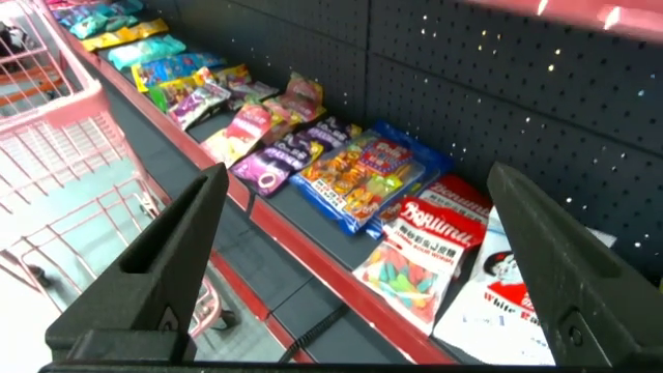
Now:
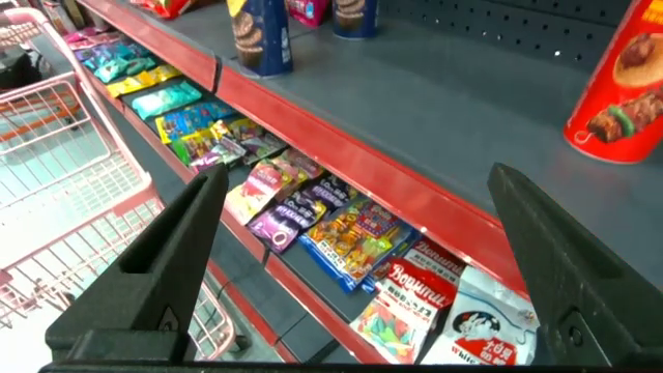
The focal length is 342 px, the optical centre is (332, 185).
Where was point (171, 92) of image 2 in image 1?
[152, 44]
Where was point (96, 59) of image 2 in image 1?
[74, 17]
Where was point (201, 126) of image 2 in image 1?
[183, 75]
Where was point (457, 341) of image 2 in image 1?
[490, 286]
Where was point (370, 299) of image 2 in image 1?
[377, 243]
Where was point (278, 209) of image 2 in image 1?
[266, 151]
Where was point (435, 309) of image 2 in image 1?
[461, 248]
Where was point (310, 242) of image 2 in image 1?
[303, 182]
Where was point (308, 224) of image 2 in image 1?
[301, 165]
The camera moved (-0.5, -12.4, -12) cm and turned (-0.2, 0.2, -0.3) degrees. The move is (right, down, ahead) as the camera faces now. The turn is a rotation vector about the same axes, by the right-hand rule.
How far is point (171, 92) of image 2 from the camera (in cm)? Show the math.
Match in image 1: (152, 44)
Lens distortion: small
With the camera's turn undone = (152, 44) rotated by (0.2, -0.2, 0.3) degrees = (151, 41)
Disparity in y = 41 - 92 = -51 px
Pixels from centre = 41 - 185 = -144 px
Depth = (focal length * move down - pixels from centre * move ahead) / disparity = (342 * (-12.4) - (-144) * (-12)) / (-51) = (-4240.8 - 1728) / (-51) = -5968.8 / (-51) = 117.0 cm
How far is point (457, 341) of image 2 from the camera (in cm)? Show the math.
Match in image 1: (490, 286)
Lens distortion: small
With the camera's turn undone = (490, 286) rotated by (0.2, -0.2, 0.3) degrees = (488, 285)
Disparity in y = 285 - 341 = -56 px
Pixels from centre = 285 - 185 = 100 px
Depth = (focal length * move down - pixels from centre * move ahead) / disparity = (342 * (-12.4) - 100 * (-12)) / (-56) = (-4240.8 - (-1200)) / (-56) = -3040.8 / (-56) = 54.3 cm
